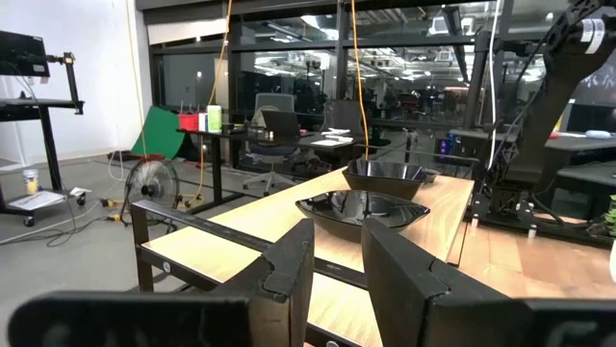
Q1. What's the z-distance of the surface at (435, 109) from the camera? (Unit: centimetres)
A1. 360.2 centimetres

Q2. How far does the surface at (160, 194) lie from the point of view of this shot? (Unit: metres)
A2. 2.571 metres

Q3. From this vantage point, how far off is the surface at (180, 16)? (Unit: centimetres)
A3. 427.1 centimetres

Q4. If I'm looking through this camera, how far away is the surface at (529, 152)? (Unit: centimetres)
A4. 60.4 centimetres

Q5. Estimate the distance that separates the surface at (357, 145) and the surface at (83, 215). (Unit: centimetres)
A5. 252.0 centimetres

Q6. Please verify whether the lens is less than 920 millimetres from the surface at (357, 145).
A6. no

